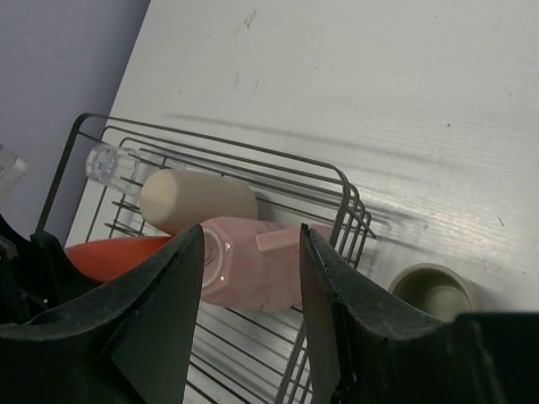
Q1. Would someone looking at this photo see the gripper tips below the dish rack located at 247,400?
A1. no

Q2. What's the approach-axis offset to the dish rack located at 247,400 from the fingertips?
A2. about 37 millimetres

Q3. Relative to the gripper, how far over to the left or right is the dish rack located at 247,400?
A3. 13 millimetres left

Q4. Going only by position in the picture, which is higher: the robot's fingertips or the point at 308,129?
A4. the point at 308,129

